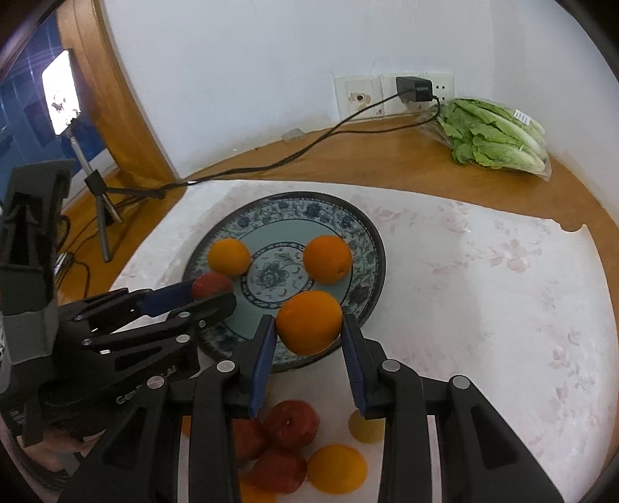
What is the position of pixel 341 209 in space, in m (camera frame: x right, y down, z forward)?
(0.029, -0.047, 0.217)

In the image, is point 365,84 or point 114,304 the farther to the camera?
point 365,84

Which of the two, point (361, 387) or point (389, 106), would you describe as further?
point (389, 106)

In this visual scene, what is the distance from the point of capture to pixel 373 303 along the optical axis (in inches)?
5.88

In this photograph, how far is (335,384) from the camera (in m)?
0.141

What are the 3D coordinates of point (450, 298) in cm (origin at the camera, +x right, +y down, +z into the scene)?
(10.7, 2.9, 15.8)

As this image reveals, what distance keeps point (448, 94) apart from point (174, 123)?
0.544m

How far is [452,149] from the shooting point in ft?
0.954

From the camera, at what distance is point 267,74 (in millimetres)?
300

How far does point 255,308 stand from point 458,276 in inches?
6.55

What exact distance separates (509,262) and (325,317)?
0.593 ft

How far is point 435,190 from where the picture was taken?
0.241 metres

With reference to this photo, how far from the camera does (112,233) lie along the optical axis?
35.0 cm

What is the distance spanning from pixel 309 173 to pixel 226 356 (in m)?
0.246

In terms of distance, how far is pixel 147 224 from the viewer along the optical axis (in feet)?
1.078

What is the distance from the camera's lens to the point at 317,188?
270 mm
